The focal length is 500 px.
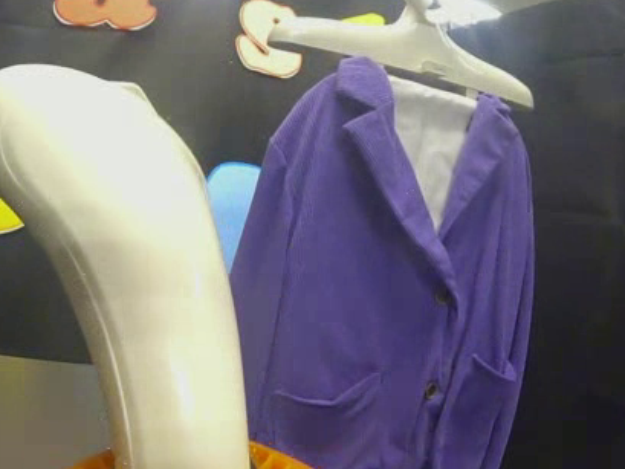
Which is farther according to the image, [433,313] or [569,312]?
[569,312]

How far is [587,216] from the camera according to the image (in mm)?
775

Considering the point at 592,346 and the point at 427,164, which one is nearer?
the point at 427,164

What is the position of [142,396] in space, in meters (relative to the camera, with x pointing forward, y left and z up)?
(0.102, 0.036, -0.042)

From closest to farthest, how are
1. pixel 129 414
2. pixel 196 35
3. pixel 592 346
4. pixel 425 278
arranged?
pixel 129 414 < pixel 425 278 < pixel 592 346 < pixel 196 35

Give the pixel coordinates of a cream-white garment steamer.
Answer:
(135, 303)

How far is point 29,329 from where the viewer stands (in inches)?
29.12

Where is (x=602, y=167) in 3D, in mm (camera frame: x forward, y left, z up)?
(760, -515, 127)

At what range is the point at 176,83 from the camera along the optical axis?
0.851 m

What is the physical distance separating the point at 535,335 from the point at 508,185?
1.824 feet

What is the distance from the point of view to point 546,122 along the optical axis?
34.94 inches

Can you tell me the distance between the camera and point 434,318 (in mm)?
335

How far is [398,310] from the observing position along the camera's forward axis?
1.078 ft

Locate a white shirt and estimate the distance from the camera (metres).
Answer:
(433,144), 0.354 metres

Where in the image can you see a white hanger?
[410, 45]

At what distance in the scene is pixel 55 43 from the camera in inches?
29.60

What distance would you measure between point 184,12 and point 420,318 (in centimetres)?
82.5

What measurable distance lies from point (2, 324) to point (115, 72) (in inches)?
21.81

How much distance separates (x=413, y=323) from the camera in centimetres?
33.1

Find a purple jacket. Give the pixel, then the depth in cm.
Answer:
[393,303], 32.8 cm

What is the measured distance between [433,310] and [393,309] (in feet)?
0.099
